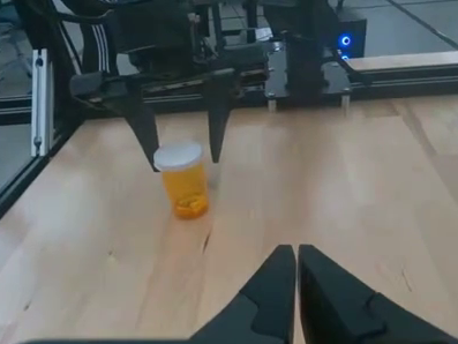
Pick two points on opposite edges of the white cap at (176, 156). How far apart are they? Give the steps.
Real size: about 4.4 cm
Edge pixels: (153, 160), (202, 153)
Apparent size = sqrt((202 - 153)^2 + (160 - 153)^2) = 49 px
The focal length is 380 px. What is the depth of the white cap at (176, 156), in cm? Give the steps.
Distance from the camera = focal length * real size / apparent size = 380 * 4.4 / 49 = 34.1 cm
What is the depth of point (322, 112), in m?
0.526
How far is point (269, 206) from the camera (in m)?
0.374
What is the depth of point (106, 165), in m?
0.456
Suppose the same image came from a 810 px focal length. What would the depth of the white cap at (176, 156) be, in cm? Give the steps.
Distance from the camera = focal length * real size / apparent size = 810 * 4.4 / 49 = 72.7 cm
